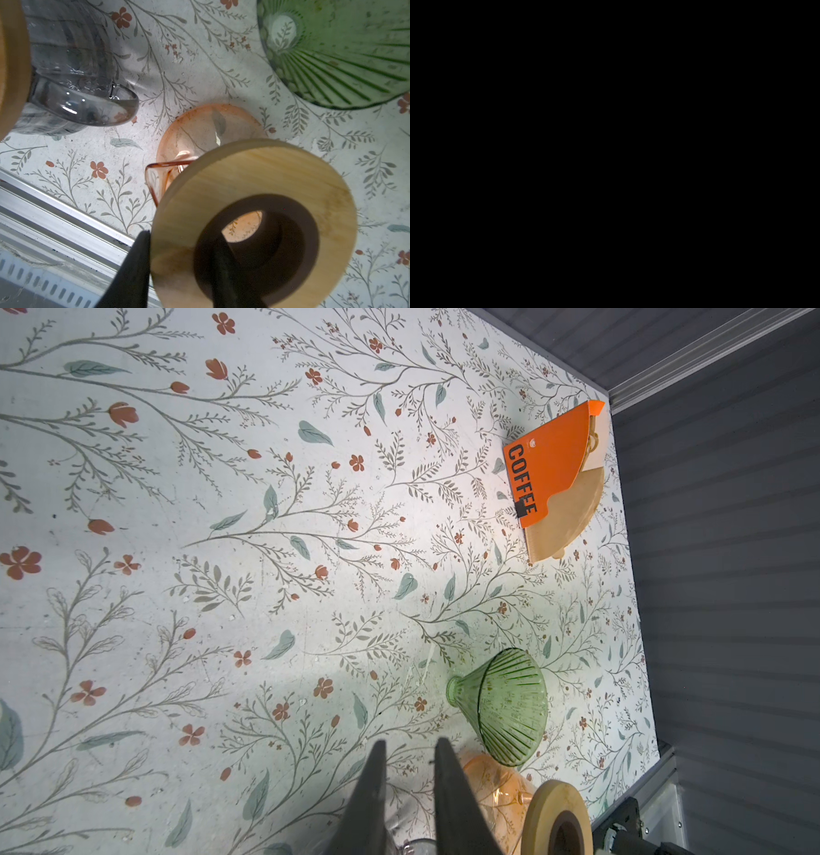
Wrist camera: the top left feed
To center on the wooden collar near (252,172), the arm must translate right.
